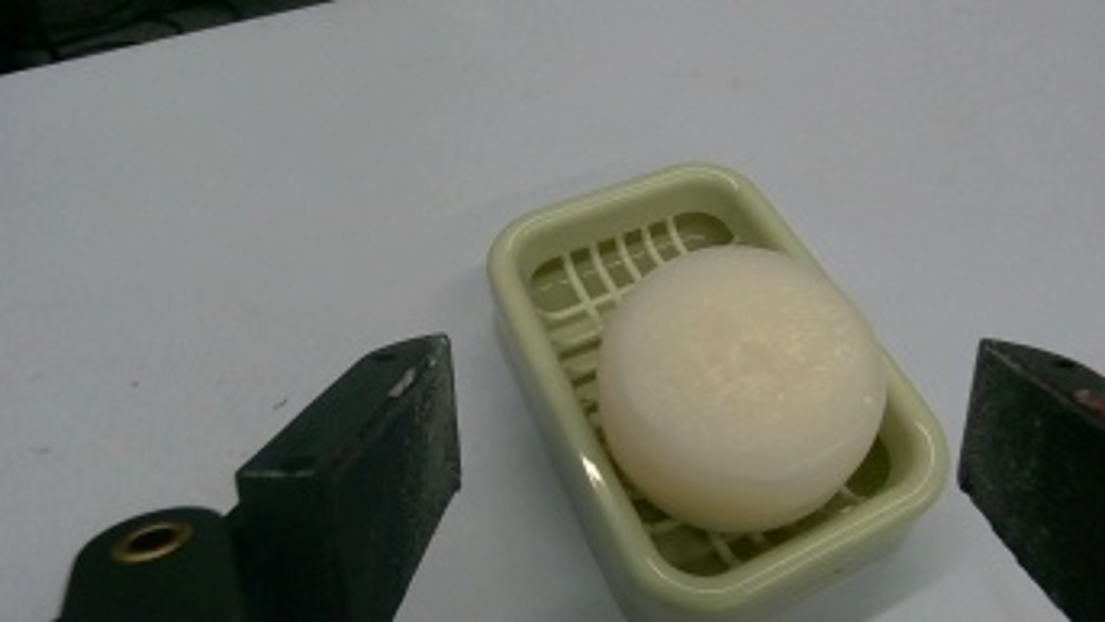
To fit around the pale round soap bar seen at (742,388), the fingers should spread 6.4 centimetres.
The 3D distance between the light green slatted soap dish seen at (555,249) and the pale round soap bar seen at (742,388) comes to 8.0 centimetres.
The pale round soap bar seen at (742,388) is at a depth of 15.0 centimetres.
